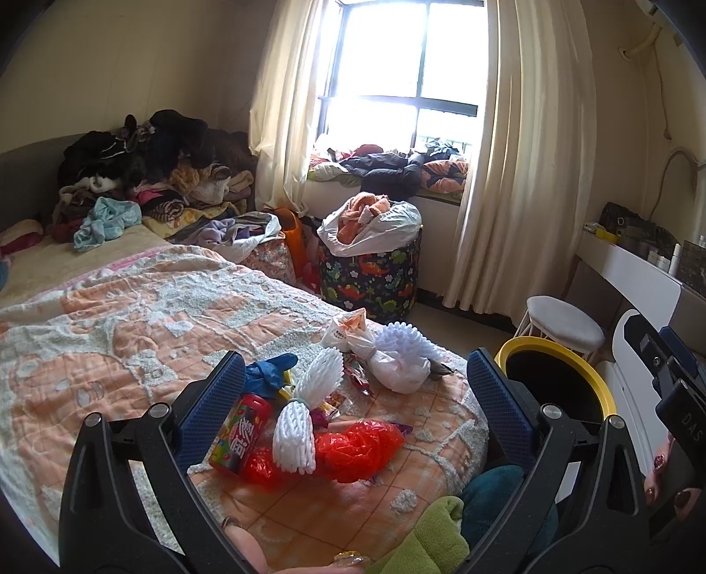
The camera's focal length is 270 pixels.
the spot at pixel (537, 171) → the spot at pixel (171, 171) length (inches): 78.4
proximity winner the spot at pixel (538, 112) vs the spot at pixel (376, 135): spot at pixel (538, 112)
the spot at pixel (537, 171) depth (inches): 41.0
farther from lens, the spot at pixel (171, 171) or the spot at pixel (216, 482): spot at pixel (171, 171)
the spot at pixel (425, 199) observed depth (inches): 56.7
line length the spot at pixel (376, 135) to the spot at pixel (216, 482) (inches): 97.5
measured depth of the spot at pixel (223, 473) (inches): 7.4
